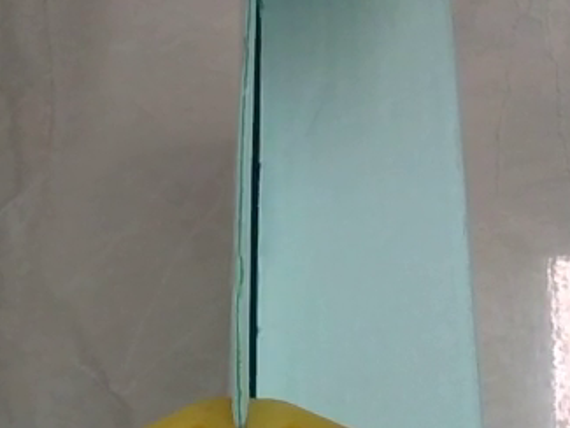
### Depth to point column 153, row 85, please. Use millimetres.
242mm.

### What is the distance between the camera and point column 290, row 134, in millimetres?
129mm.

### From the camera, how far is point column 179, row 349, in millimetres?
221mm.

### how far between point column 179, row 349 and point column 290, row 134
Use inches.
4.5in.

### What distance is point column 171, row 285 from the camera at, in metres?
0.226m.

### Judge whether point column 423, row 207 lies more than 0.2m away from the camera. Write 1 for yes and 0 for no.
0

